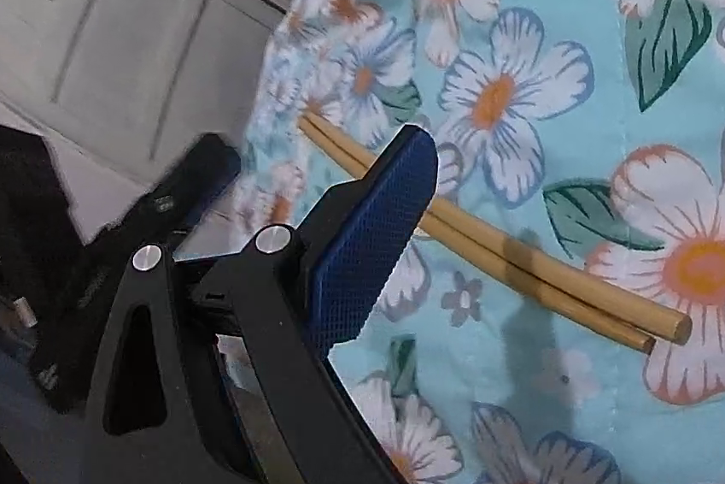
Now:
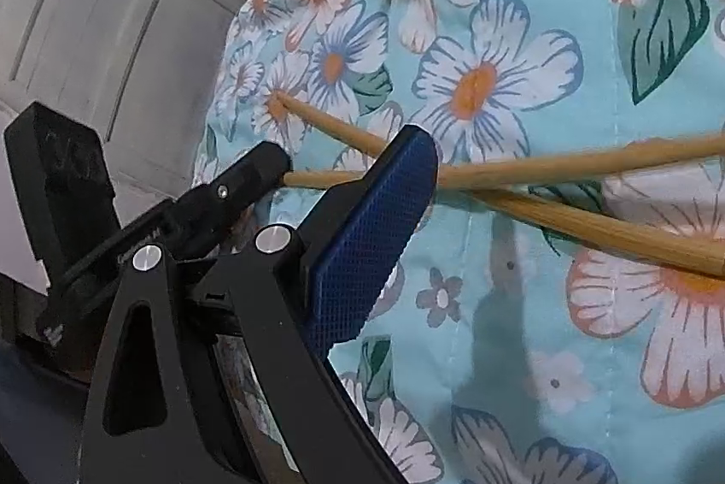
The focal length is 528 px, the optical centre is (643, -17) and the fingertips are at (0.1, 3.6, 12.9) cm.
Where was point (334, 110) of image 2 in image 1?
[364, 122]
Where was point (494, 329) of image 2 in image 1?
[510, 329]
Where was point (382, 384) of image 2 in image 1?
[407, 382]
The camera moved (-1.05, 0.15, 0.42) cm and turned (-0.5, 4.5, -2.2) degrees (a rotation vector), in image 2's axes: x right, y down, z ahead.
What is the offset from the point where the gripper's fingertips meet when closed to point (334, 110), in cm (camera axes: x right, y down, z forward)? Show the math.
In image 1: (364, 122)
Lens distortion: too large to triangulate
Depth by eye ≈ 18.9 cm
Right of the camera ≈ -13.0 cm
Down from the camera ≈ 5.3 cm
Offset = (right, down, depth) - fingertips = (-13.0, 5.3, 18.9) - (0.1, 3.6, 12.9) = (-13.1, 1.7, 6.0) cm
Between the fingers? no
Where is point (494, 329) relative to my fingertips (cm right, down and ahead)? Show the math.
In image 1: (510, 329)
Lens distortion: noticeable, but triangulation still works here
Corrected for the turn = (510, 329) rotated by (0.5, -4.5, 2.2) degrees = (452, 324)
Shift in x = 452 - 494 = -42 px
Pixels from centre = 452 - 643 = -191 px
Depth = (focal length * move right - pixels from centre * move ahead) / shift = (528 * (-1.05) - (-191) * 0.42) / (-42) = (-554.4 - (-80.22)) / (-42) = -474.18 / (-42) = 11.3 cm
Right of the camera ≈ -4.0 cm
Down from the camera ≈ 9.1 cm
Offset = (right, down, depth) - fingertips = (-4.0, 9.1, 11.3) - (0.1, 3.6, 12.9) = (-4.1, 5.5, -1.6) cm
Between the fingers? no
